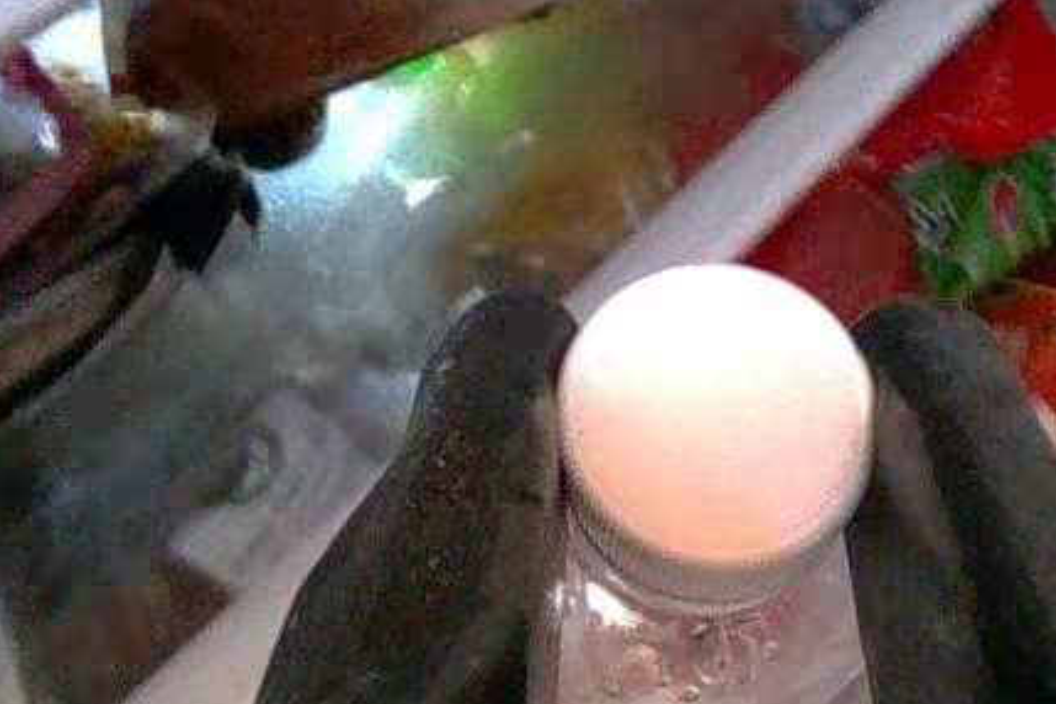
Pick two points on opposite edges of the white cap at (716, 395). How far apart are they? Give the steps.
Actual size ≈ 2.9 cm
Opposite edges: (716, 267), (716, 601)
Size in the image = 601 − 267 = 334 px
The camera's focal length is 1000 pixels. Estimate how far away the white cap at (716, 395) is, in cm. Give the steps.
Depth = focal length × actual size / size in the image = 1000 × 2.9 / 334 = 8.7 cm
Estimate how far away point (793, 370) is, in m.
0.087
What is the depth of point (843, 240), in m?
0.404
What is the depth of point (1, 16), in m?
0.155
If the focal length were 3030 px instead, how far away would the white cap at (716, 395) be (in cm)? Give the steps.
Depth = focal length × actual size / size in the image = 3030 × 2.9 / 334 = 26.3 cm
